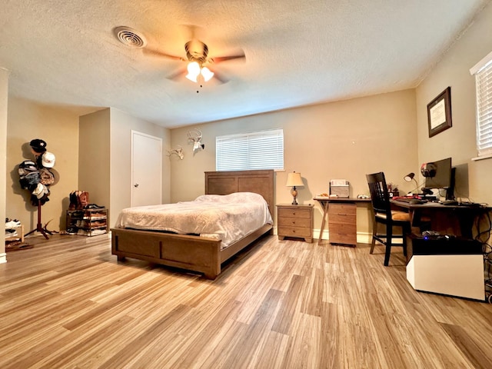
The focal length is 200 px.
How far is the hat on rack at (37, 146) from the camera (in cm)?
356.4
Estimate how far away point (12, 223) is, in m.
3.033
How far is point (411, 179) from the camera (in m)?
3.047
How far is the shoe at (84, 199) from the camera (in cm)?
390.4
